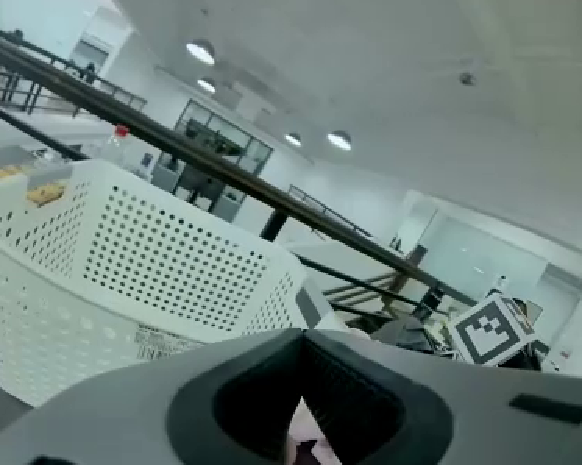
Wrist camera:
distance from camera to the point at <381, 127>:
187.7 inches
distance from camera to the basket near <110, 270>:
13.1 inches
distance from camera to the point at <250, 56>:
174.3 inches
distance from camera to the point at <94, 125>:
153.5 inches
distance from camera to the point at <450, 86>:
106.2 inches
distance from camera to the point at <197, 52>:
120.3 inches
